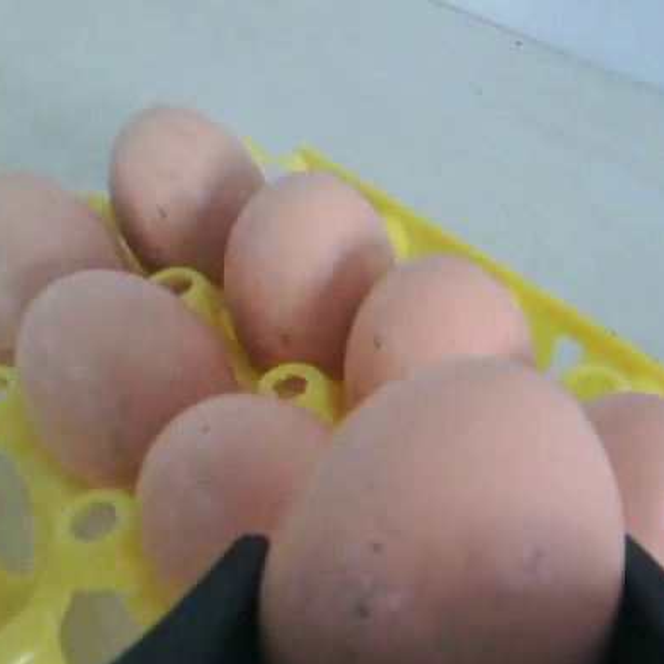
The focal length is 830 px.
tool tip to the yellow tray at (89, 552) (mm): 74
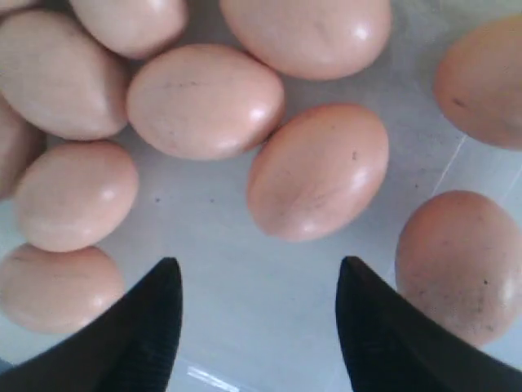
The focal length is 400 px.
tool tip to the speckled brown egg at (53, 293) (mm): 102
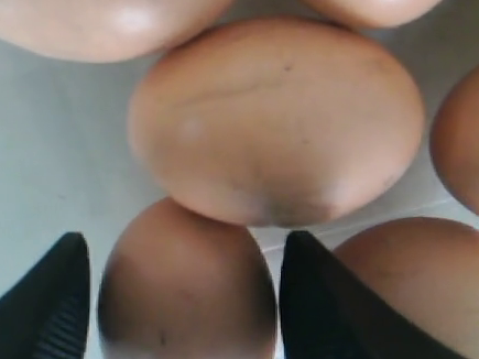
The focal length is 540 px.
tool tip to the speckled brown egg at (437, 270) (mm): 51
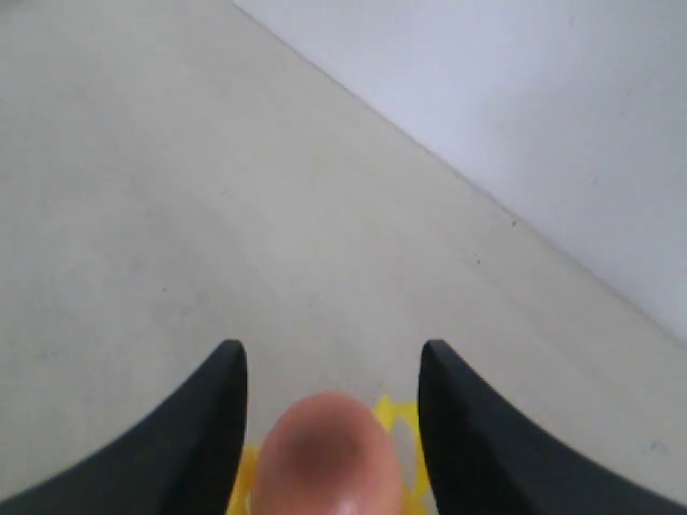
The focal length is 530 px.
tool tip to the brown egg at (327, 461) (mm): 27
